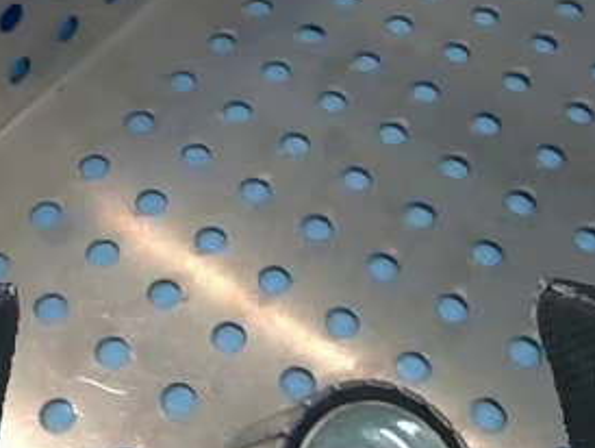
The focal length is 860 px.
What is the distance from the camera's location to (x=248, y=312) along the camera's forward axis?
17.5cm

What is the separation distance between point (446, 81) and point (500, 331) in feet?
0.22

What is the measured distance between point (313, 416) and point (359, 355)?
0.138ft

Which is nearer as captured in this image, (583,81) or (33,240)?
(33,240)

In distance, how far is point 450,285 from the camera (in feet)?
0.61

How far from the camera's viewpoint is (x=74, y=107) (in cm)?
19.5

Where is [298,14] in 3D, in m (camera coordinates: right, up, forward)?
(0.000, 0.054, 0.221)

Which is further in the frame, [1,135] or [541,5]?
[541,5]

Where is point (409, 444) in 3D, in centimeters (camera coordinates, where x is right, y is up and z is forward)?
(1.7, -3.4, 13.4)

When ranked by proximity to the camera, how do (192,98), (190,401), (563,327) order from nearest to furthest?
(563,327) → (190,401) → (192,98)

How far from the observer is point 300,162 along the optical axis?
0.645 ft

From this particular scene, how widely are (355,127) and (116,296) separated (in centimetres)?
7.0

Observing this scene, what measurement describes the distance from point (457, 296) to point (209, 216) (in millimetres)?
54

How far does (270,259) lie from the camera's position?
18.2 cm

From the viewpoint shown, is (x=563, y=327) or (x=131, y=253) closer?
(x=563, y=327)

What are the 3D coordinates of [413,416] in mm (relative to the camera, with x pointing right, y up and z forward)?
(17, -30, 137)

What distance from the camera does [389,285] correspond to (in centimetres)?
18.3

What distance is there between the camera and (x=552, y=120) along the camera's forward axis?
0.703 ft

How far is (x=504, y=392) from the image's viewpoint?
0.17 metres

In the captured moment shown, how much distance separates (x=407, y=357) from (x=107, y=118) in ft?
0.28

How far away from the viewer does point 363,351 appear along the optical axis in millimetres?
174

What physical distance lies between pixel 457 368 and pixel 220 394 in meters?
0.05

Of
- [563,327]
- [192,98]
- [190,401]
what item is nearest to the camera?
[563,327]
